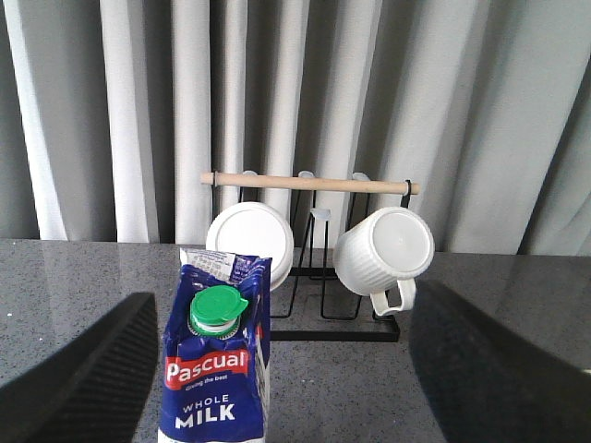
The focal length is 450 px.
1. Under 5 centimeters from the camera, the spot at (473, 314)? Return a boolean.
false
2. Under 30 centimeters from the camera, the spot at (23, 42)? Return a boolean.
false
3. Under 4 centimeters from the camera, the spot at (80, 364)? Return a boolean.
false
